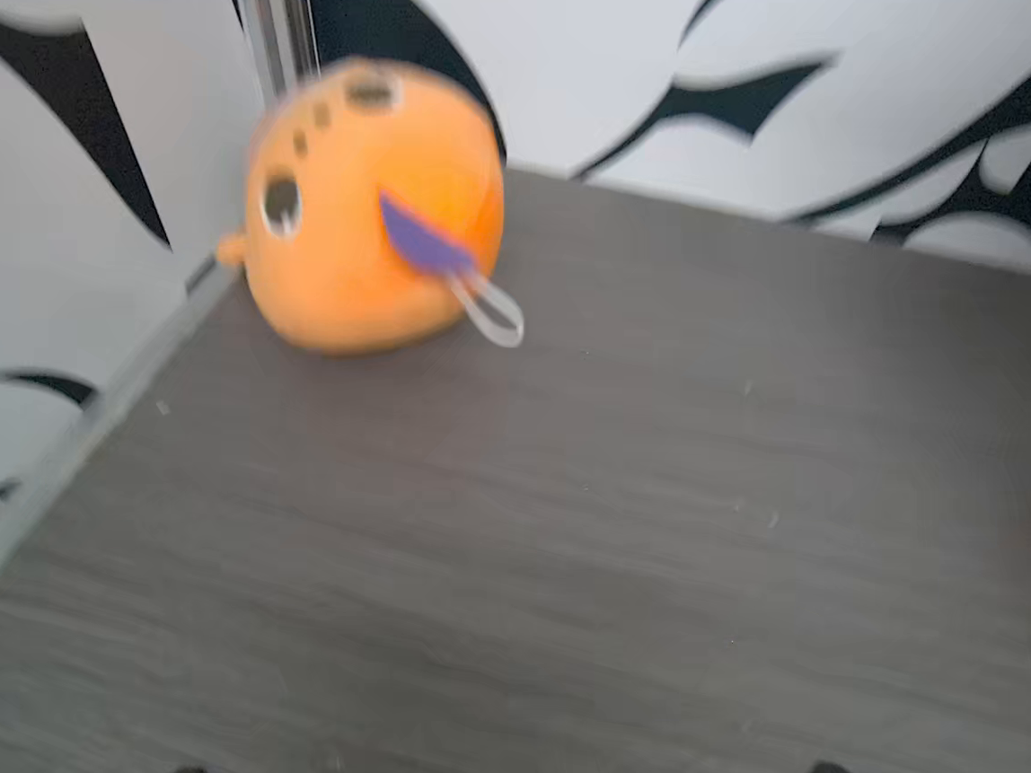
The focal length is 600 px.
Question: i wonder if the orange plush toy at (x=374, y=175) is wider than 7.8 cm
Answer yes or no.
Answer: yes

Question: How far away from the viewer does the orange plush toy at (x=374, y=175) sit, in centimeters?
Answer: around 21.8 cm

